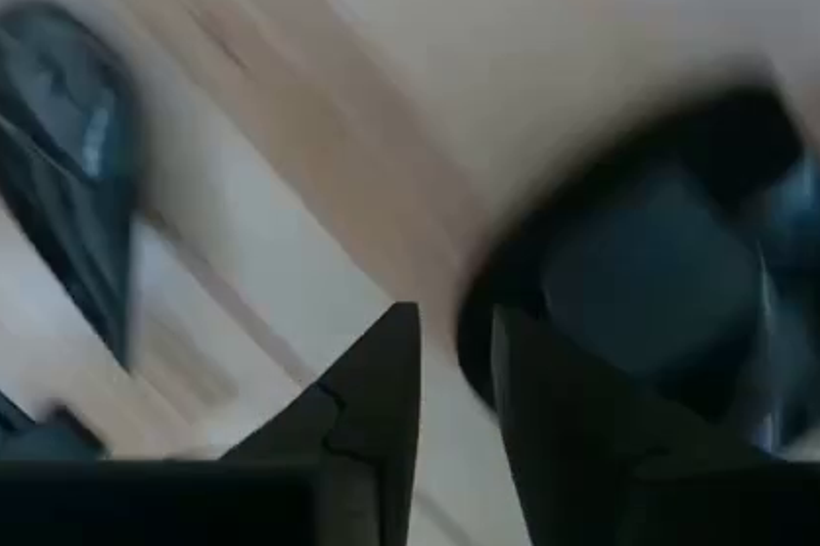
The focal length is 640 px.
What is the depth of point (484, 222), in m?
0.157
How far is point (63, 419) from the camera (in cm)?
21.5
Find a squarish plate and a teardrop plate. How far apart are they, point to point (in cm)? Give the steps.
Squarish plate: pixel (689, 296), depth ≈ 14.1 cm
Teardrop plate: pixel (65, 141), depth ≈ 16.1 cm
Gap across the image ≈ 15.3 cm
Depth gap = 16.1 − 14.1 = 2.0 cm
Straight-line distance = √(gap across the image² + depth gap²) = √(15.3² + 2.0²) = 15.4 cm
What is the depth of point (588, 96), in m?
0.140
